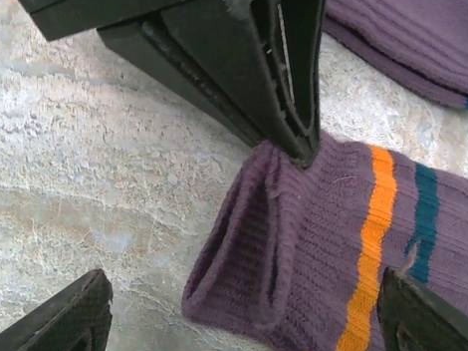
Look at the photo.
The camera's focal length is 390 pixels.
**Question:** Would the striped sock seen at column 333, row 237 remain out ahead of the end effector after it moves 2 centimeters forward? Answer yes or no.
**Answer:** yes

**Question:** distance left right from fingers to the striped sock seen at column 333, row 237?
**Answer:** Something like 0.031 meters to the right.

